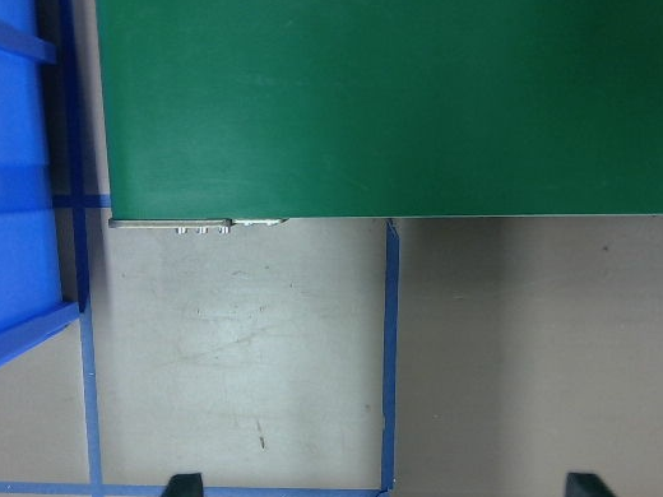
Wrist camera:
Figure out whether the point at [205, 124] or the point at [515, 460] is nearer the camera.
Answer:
the point at [205, 124]
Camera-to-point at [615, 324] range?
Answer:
0.451 m
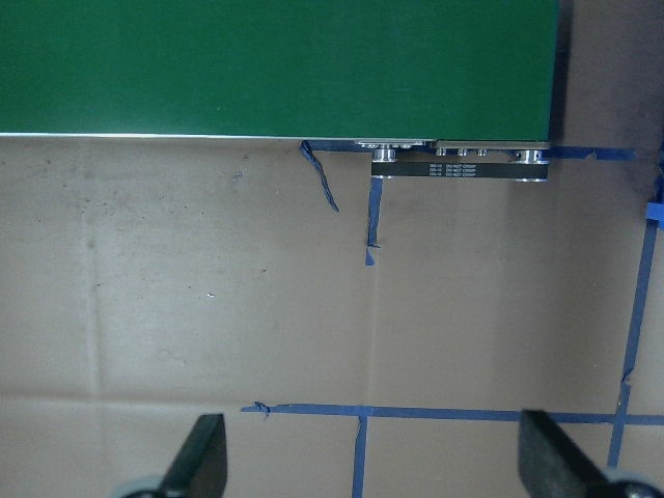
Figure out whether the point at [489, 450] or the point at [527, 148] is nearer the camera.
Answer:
the point at [527, 148]
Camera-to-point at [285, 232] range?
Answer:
0.419 m
